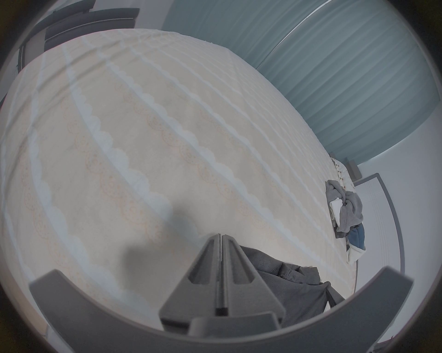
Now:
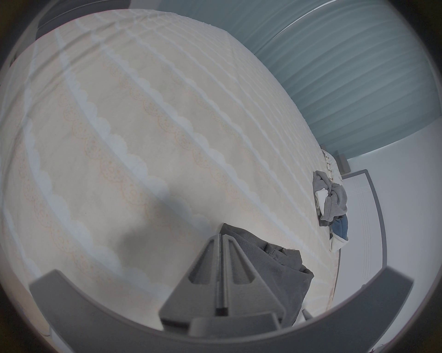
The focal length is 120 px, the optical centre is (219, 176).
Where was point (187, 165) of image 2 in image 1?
[193, 180]
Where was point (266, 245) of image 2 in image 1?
[281, 266]
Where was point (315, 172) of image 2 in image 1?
[327, 182]
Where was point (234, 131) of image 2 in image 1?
[241, 144]
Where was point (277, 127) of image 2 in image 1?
[285, 138]
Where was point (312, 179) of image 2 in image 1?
[325, 189]
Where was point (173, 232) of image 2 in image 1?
[176, 254]
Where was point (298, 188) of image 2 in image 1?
[311, 200]
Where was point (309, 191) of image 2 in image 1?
[323, 202]
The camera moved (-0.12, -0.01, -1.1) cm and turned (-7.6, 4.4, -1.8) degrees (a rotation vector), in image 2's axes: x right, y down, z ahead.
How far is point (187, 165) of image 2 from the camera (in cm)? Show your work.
In image 1: (193, 180)
Lens distortion: small
Corrected for the turn = (193, 180) rotated by (7.6, -4.4, 1.8) degrees = (183, 163)
Disparity in x = 183 - 187 = -4 px, too small to triangulate
Estimated depth: about 12.8 cm
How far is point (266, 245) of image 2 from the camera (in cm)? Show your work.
In image 1: (281, 266)
Lens distortion: too large to triangulate
Estimated depth: about 14.8 cm
